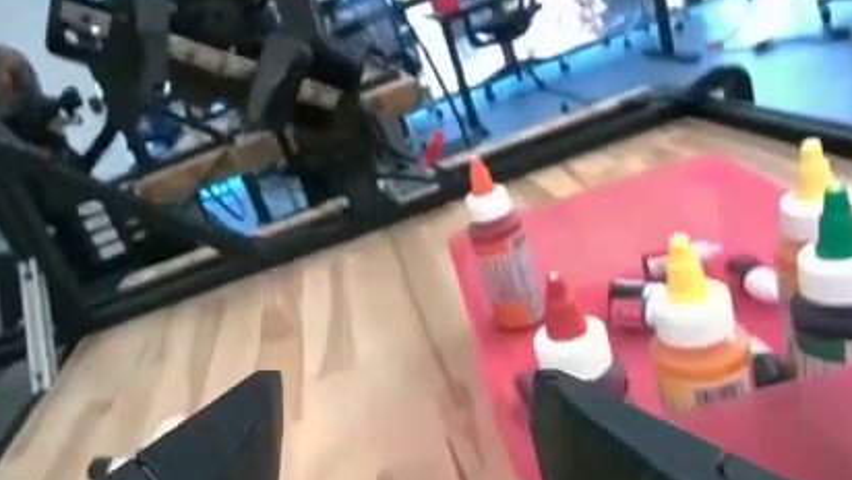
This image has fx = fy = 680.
<question>What distance along the pointing axis separates the jaws from the red-filled bottle near (x=499, y=245), in inches? Tell me briefly.</question>
<answer>12.6 inches from the fingertips.</answer>
<question>Is the gripper lined up with the red-filled bottle near (x=499, y=245) to within 2 inches? Reply YES or NO.</question>
<answer>NO</answer>
<question>Test item: indicate whether the green cap near (x=840, y=245) is located left or right of the gripper. Tell me briefly.</question>
<answer>Right, I think.</answer>
<question>Find the distance between the green cap near (x=840, y=245) and the camera. In inches, please. Tell me briefly.</question>
<answer>The camera is 9.2 inches from the green cap near (x=840, y=245).</answer>
